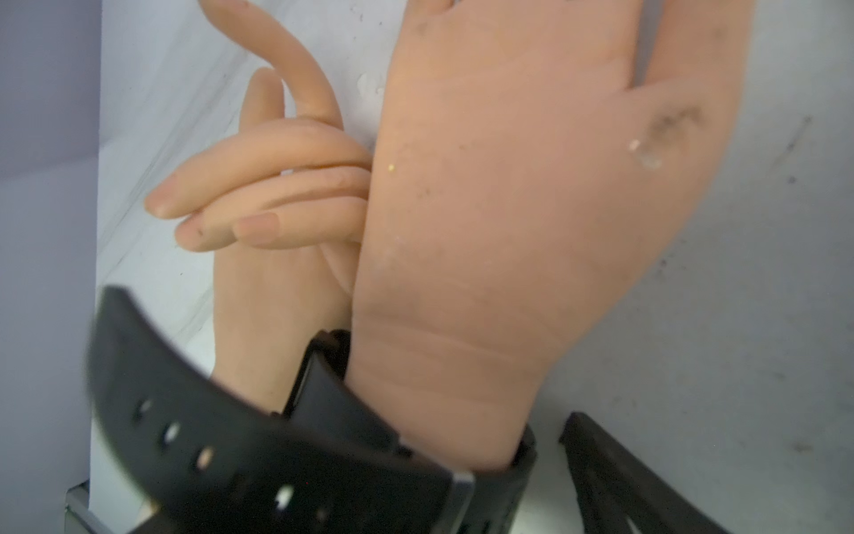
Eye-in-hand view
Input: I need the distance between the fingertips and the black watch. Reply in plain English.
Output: Right now, the black watch is 6.0 centimetres from the gripper tips.
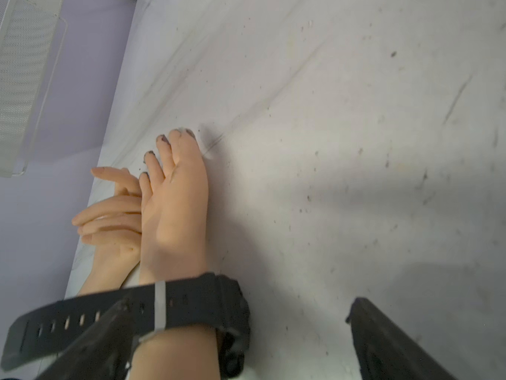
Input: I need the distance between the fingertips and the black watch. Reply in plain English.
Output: Right now, the black watch is 4.2 centimetres from the gripper tips.
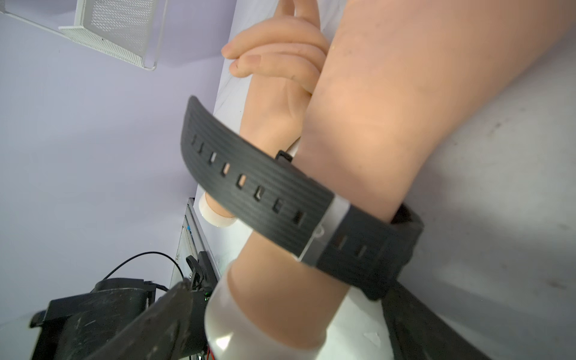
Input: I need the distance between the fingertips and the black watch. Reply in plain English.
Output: Right now, the black watch is 5.1 centimetres from the gripper tips.
